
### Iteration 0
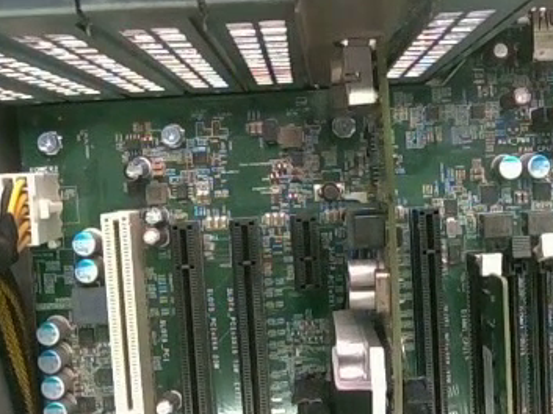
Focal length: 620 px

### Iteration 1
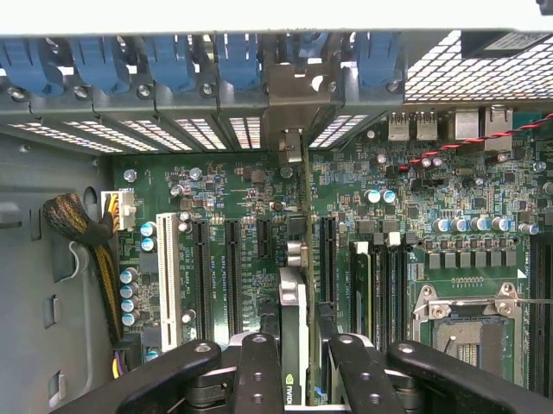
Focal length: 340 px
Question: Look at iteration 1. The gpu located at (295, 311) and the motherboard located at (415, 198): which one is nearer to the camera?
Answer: Pretty sure it's the gpu.

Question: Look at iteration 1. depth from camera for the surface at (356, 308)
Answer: Approximately 8.8 in.

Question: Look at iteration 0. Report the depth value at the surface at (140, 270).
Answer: Estimated at 8.4 in.

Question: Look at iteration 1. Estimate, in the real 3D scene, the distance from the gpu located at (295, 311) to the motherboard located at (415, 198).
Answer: approx 5.0 in

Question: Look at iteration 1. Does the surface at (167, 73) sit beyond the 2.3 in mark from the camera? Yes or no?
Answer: yes

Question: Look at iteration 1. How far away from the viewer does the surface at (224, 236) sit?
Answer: 8.7 in from the camera.

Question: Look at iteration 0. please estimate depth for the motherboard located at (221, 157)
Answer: It's about 8.5 in away.

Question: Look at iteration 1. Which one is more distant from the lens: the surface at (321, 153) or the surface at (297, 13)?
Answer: the surface at (321, 153)

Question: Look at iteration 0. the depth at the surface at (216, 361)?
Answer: Looks like 8.6 in.

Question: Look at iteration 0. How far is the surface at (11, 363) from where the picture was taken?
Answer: 8.3 in, roughly.

